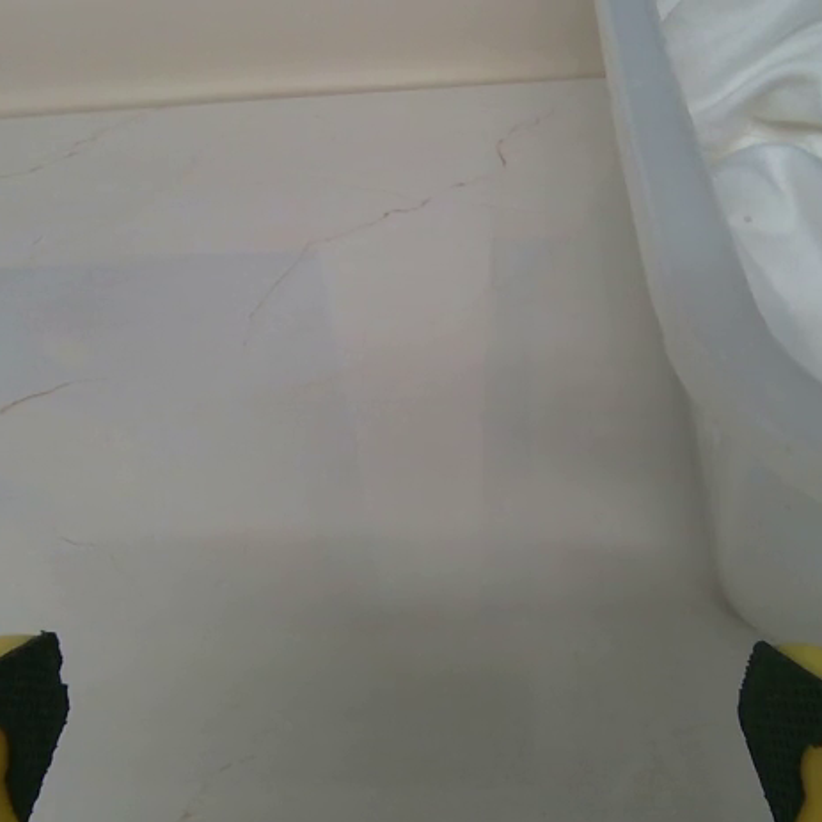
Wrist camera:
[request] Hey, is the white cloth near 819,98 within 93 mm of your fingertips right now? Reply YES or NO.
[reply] NO
